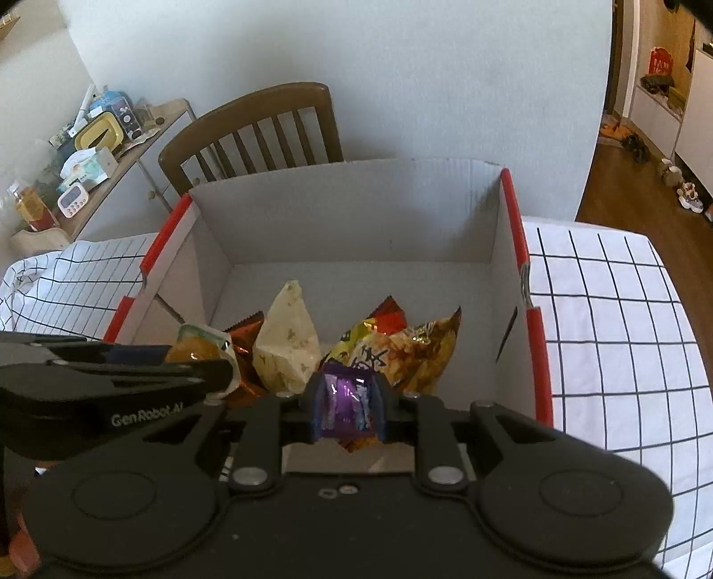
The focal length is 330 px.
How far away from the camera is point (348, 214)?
276mm

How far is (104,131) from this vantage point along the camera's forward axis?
0.676 m

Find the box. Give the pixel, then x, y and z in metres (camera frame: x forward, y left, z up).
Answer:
(357, 214), at (0.275, -0.006, 0.076)

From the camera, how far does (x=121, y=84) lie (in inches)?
29.22

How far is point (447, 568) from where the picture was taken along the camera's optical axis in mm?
35

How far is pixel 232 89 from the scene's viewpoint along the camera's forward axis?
804 mm

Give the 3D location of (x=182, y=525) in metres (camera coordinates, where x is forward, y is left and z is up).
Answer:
(0.040, 0.027, -0.036)

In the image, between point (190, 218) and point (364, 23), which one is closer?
point (190, 218)

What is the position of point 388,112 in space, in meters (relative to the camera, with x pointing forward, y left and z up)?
(0.845, -0.111, 0.554)

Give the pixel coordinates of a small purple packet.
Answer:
[346,403]

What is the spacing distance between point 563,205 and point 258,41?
1139 millimetres

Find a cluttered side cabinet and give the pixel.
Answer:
[89,147]

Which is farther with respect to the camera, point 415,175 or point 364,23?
point 364,23

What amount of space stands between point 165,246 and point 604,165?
2.281 m

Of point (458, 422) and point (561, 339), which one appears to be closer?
point (458, 422)

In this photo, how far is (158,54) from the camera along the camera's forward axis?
67.3 centimetres

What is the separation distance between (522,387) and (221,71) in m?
1.057

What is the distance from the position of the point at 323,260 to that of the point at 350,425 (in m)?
0.227

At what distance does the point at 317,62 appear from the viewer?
729 millimetres

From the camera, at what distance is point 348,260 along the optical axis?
324 millimetres
